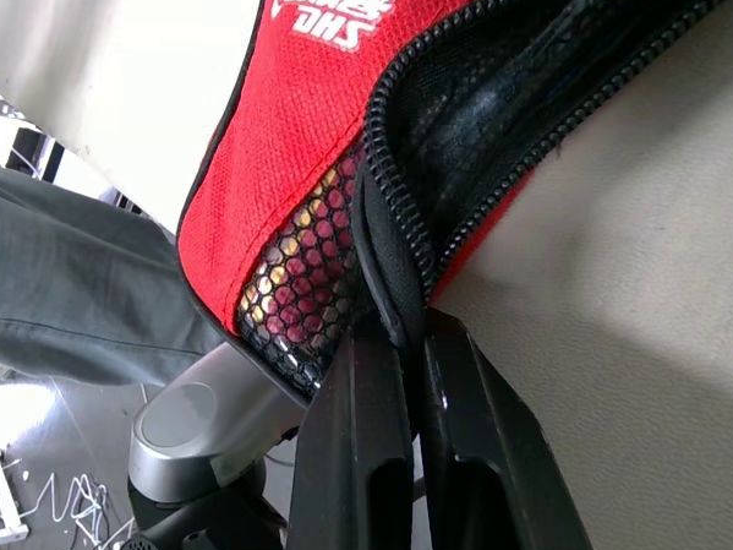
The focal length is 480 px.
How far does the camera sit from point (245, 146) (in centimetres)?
10.7

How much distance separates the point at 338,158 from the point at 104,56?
0.714 ft

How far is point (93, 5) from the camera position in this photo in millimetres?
253

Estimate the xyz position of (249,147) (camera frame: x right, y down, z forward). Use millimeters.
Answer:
(-26, -28, 106)

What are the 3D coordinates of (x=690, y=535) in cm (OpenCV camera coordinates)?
(5.3, 4.3, 7.9)

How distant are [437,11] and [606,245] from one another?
0.172 feet

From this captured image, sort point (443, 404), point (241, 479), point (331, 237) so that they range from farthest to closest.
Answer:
point (241, 479)
point (331, 237)
point (443, 404)

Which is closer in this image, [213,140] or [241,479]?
[213,140]

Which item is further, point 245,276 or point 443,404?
point 245,276

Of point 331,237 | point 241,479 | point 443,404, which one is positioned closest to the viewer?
point 443,404

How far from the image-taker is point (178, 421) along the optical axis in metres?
0.313

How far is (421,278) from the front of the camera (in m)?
0.075

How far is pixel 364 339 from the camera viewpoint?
0.076 metres

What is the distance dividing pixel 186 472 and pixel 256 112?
0.267 meters

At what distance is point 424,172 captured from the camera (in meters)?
0.086

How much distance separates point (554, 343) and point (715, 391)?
0.026 m

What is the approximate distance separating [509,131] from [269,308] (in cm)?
5.5

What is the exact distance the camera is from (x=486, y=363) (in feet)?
0.238

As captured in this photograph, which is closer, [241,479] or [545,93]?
[545,93]

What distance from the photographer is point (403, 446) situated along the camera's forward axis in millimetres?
61

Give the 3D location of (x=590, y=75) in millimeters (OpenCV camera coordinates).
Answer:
(37, -33, 80)

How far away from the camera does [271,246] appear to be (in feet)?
0.312

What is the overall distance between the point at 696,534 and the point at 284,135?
10.2cm
